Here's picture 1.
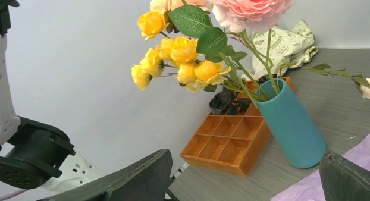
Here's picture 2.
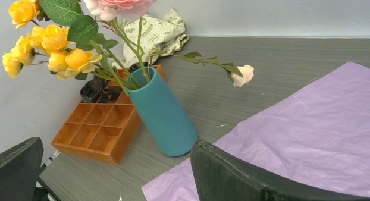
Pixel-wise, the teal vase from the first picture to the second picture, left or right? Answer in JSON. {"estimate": "left"}
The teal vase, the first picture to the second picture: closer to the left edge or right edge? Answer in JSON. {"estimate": "left edge"}
